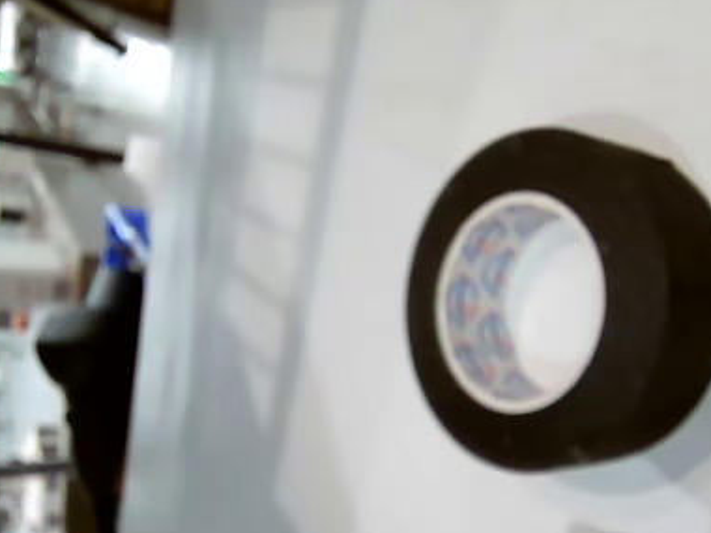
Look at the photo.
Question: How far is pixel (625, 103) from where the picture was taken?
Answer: Approximately 0.10 m.

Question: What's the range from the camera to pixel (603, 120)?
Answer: Pixel (603, 120) sits about 0.11 m away.

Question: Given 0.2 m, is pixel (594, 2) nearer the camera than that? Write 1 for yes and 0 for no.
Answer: 1

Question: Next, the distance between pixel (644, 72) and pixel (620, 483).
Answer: I get 0.09 m.

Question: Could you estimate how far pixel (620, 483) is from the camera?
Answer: 0.10 m or so.

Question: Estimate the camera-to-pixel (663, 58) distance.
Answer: 0.10 m from the camera.

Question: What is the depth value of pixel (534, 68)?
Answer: 0.12 m.

